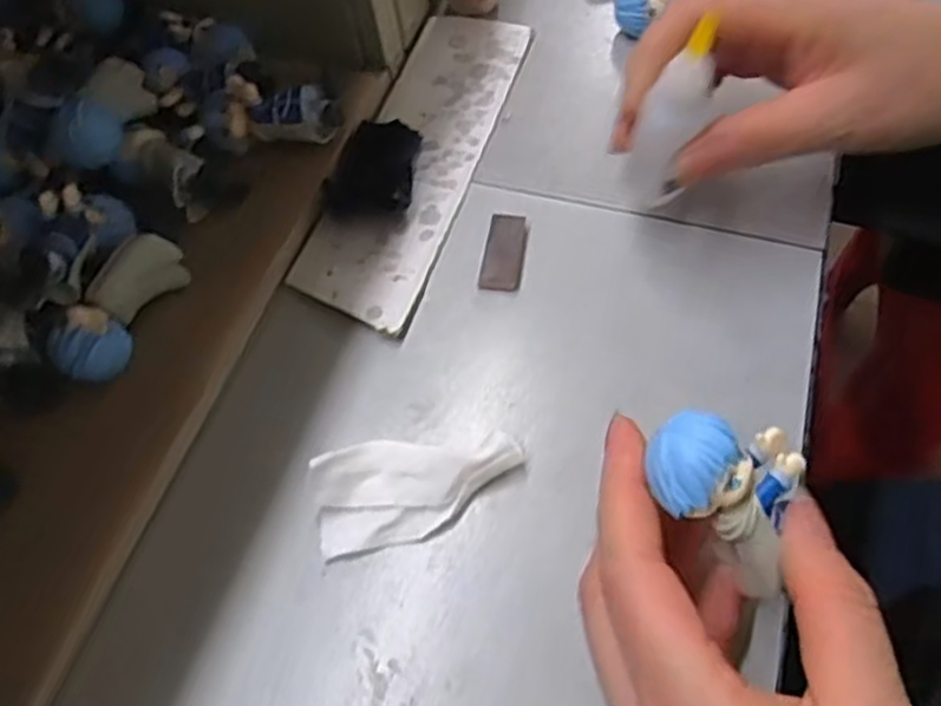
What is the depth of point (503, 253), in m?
0.35
